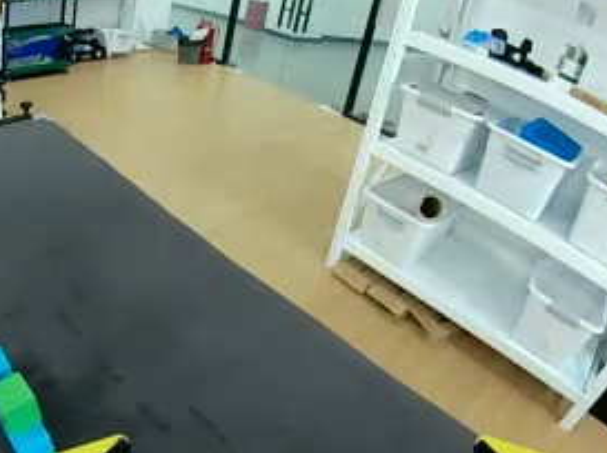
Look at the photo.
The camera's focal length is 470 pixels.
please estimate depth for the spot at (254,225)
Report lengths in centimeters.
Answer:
Approximately 202 cm.
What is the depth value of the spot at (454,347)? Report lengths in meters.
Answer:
Close to 1.60 m.
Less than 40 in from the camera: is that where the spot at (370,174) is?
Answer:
Nope.
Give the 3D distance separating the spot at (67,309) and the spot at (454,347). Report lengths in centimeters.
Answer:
roughly 145 cm
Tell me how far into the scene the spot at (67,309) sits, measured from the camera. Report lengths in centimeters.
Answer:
Depth: 44 cm.
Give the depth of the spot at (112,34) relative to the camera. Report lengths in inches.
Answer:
Maybe 157 in.
